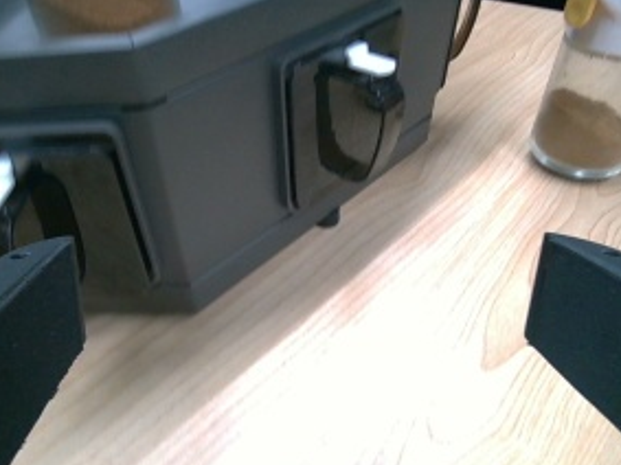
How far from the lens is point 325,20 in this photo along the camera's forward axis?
0.166m

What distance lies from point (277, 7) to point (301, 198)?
0.075m

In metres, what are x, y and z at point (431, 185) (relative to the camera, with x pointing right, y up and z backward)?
(0.064, 0.026, -0.266)

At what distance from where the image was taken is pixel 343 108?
18.0 cm

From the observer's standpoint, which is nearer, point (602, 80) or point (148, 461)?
point (148, 461)

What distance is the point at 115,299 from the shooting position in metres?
0.182

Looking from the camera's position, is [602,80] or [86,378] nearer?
[86,378]

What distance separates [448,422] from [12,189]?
0.496ft

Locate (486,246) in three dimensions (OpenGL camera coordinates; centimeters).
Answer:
(7.9, -0.6, -22.9)

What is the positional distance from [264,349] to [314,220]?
0.227ft

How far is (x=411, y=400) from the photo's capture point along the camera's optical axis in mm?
169

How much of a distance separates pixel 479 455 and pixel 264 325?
3.35 inches

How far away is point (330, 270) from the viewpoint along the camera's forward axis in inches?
8.48

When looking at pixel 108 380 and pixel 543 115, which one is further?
pixel 543 115

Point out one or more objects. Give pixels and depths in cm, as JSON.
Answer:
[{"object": "white-lidded jar", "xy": [611, 104], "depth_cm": 23.3}]

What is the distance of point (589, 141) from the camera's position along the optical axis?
0.245 meters

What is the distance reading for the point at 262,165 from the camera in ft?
0.575

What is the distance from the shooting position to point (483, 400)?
17.0 centimetres
